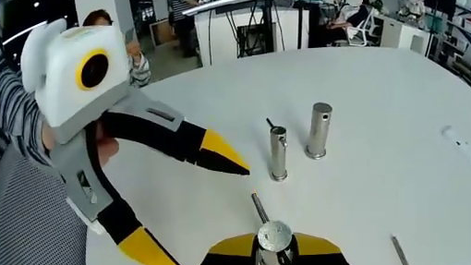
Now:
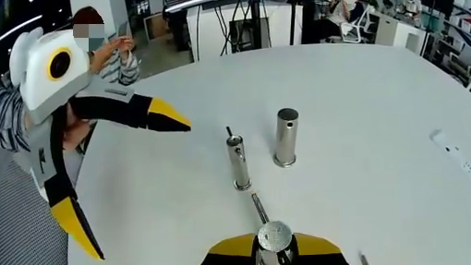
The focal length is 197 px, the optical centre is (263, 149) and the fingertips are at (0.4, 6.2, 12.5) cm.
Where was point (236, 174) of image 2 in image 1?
[275, 164]
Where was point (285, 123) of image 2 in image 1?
[321, 115]
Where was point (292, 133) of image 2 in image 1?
[325, 126]
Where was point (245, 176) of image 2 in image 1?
[282, 167]
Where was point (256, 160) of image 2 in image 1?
[290, 151]
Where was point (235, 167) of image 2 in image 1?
[274, 157]
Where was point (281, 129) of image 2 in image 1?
[315, 122]
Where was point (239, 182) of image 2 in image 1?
[276, 172]
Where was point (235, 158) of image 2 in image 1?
[276, 147]
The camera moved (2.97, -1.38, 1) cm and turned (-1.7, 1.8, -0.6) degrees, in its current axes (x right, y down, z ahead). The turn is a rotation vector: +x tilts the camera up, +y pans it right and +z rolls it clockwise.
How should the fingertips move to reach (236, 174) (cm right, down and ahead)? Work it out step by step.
Match in image 1: (275, 164)
Lens distortion: small
Without the rotation = (275, 164) rotated by (1.7, -1.8, 0.6) degrees = (269, 158)
Parallax in x = 269 - 236 = 33 px
Pixels from centre = 269 - 263 = 6 px
Depth = (focal length * move right - pixels from centre * move ahead) / parallax = (197 * 2.97 - 6 * 1) / 33 = (585.09 - 6) / 33 = 579.09 / 33 = 17.5 cm
Right of the camera = (x - centre x) * depth / focal length = (236 - 263) * 17.5 / 197 = -2.4 cm
Down from the camera = (y - centre y) * depth / focal length = (174 - 149) * 17.5 / 197 = 2.2 cm
From the fingertips = (right, down, depth) - fingertips = (-2.4, 2.2, 17.5) - (0.4, 6.2, 12.5) = (-2.8, -4.0, 5.0) cm
Between the fingers? no
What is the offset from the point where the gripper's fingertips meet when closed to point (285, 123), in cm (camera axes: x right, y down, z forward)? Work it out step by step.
Match in image 1: (321, 115)
Lens distortion: small
Without the rotation = (321, 115) rotated by (1.7, -1.8, 0.6) degrees = (315, 110)
Parallax in x = 315 - 285 = 30 px
Pixels from centre = 315 - 263 = 52 px
Depth = (focal length * move right - pixels from centre * move ahead) / parallax = (197 * 2.97 - 52 * 1) / 30 = (585.09 - 52) / 30 = 533.09 / 30 = 17.8 cm
Right of the camera = (x - centre x) * depth / focal length = (285 - 263) * 17.8 / 197 = 2.0 cm
Down from the camera = (y - centre y) * depth / focal length = (123 - 149) * 17.8 / 197 = -2.3 cm
From the fingertips = (right, down, depth) - fingertips = (2.0, -2.3, 17.8) - (0.4, 6.2, 12.5) = (1.6, -8.5, 5.3) cm
Between the fingers? no
